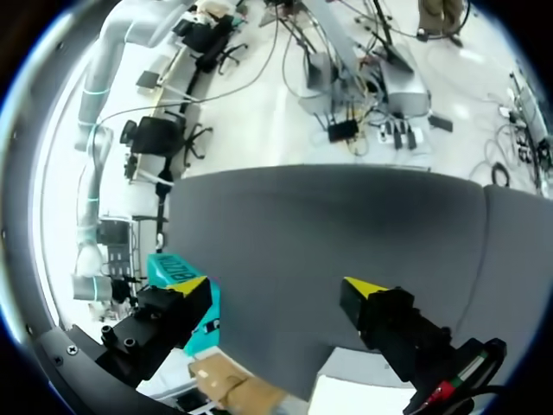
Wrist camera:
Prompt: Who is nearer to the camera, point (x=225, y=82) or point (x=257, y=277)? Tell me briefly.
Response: Point (x=257, y=277) is in front.

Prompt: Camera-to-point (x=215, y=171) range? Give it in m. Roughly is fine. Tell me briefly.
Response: It's about 1.9 m away.

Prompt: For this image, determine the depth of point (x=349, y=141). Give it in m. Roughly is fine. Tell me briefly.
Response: Roughly 1.0 m from the viewpoint.

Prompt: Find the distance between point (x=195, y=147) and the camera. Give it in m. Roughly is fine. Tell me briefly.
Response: About 2.3 m.

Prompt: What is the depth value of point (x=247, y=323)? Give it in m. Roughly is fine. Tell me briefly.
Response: Around 0.5 m.

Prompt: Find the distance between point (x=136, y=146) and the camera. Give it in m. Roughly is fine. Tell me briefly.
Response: I'd say 1.4 m.

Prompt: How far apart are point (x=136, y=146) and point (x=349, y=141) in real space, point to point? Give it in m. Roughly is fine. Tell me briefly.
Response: I'd say 2.0 m.

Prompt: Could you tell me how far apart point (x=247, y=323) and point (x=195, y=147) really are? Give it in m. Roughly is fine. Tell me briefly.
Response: It's about 2.4 m.

